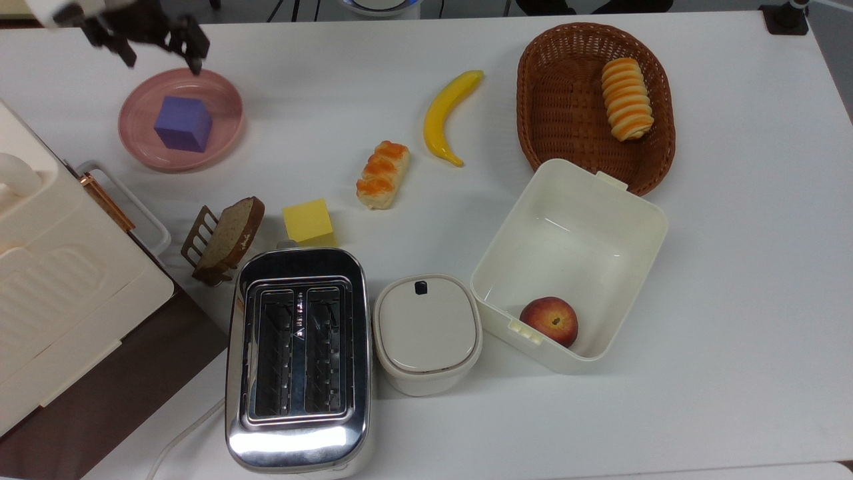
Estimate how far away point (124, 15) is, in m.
0.672
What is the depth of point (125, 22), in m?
0.682
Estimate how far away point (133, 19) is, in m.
0.683
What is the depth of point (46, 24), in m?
0.624
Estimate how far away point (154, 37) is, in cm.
73.8
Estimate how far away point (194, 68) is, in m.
0.806
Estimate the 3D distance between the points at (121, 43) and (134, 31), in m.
0.070
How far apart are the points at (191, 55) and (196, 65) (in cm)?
2.5
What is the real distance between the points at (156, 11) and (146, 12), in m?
0.018
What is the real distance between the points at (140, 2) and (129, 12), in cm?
1.7
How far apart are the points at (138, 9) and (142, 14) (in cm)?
0.9
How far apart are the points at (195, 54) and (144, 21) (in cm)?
8.0
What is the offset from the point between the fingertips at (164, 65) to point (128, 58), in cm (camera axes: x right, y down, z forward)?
-4.2, -0.5, -1.6
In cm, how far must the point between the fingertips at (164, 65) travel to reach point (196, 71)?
5.0
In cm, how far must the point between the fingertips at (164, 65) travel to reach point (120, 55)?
5.6
